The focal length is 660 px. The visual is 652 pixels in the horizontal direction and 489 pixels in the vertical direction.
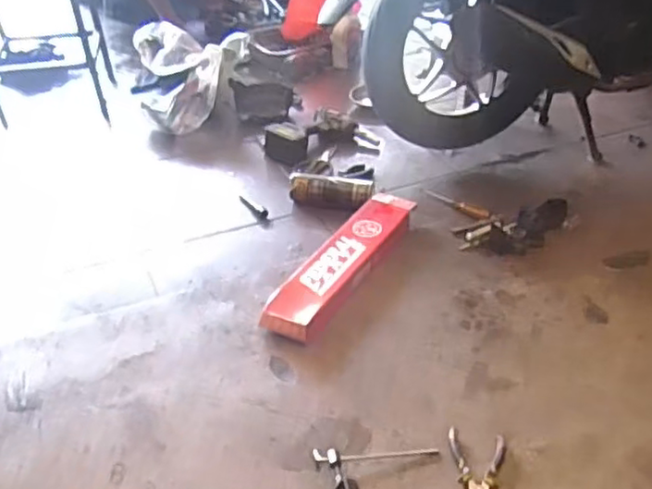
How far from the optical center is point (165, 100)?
2047 mm

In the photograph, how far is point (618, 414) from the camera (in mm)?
1074

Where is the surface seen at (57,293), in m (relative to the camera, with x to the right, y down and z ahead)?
(-0.558, 0.102, 1.379)

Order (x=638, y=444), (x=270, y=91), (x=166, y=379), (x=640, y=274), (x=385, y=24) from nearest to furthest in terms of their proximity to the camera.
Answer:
(x=638, y=444), (x=166, y=379), (x=640, y=274), (x=385, y=24), (x=270, y=91)

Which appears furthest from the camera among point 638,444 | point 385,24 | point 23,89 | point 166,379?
point 23,89

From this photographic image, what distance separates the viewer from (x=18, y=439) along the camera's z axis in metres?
1.06

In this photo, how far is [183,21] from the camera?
2.79 meters

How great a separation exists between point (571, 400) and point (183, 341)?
0.70 m

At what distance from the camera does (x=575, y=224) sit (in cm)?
154.9

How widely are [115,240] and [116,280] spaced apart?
0.20m

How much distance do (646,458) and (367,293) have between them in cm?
56.4

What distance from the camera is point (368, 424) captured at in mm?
1058

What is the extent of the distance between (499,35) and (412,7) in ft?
0.83

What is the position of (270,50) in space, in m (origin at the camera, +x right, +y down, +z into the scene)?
(-0.211, -0.740, 2.545)

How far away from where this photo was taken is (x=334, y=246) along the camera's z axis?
1.39m

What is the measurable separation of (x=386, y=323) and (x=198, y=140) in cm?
101.4

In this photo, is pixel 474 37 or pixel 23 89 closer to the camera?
pixel 474 37

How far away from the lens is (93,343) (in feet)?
4.03

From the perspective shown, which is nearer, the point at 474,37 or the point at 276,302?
the point at 276,302

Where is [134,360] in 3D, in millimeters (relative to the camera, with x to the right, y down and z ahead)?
(-348, 210, 1197)

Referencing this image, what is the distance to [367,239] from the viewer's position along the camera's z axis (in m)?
1.40

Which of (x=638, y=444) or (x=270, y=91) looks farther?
(x=270, y=91)

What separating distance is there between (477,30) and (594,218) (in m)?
0.54
